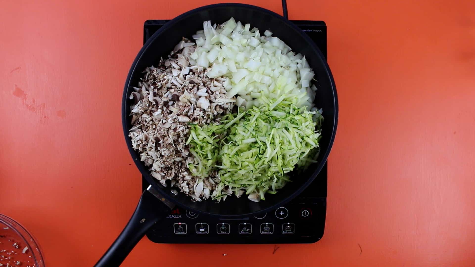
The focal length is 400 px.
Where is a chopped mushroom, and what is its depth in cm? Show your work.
Location: (173, 119)
Endpoints: (176, 46), (181, 190)
Apparent span = sqrt((181 - 176)**2 + (190 - 46)**2) = 144 px
Actual span ~ 17.0 cm
Depth = focal length * actual span / apparent span = 400 * 17.0 / 144 = 47.2 cm
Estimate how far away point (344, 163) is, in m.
0.587
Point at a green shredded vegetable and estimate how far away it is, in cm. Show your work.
Location: (255, 145)
Endpoints: (188, 166), (319, 126)
Apparent span = sqrt((319 - 188)**2 + (166 - 126)**2) = 137 px
Actual span ~ 16.1 cm
Depth = focal length * actual span / apparent span = 400 * 16.1 / 137 = 47.0 cm
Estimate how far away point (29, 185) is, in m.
0.591
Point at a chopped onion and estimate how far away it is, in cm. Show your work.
Location: (253, 64)
Endpoints: (193, 36), (314, 94)
Apparent span = sqrt((314 - 193)**2 + (94 - 36)**2) = 134 px
Actual span ~ 16.6 cm
Depth = focal length * actual span / apparent span = 400 * 16.6 / 134 = 49.6 cm
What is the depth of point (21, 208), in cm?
59.2
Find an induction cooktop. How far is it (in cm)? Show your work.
Location: (261, 224)
Endpoints: (233, 242), (322, 21)
Apparent span = sqrt((322 - 233)**2 + (242 - 21)**2) = 238 px
Actual span ~ 32.6 cm
Depth = focal length * actual span / apparent span = 400 * 32.6 / 238 = 54.8 cm
